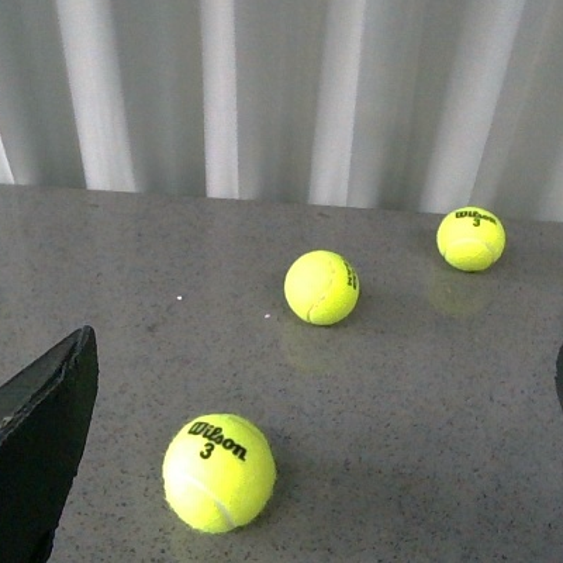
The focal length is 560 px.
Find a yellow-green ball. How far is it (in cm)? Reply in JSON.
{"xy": [220, 463], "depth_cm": 31.7}
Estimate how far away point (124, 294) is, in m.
0.54
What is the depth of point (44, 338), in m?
0.48
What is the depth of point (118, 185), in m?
0.72
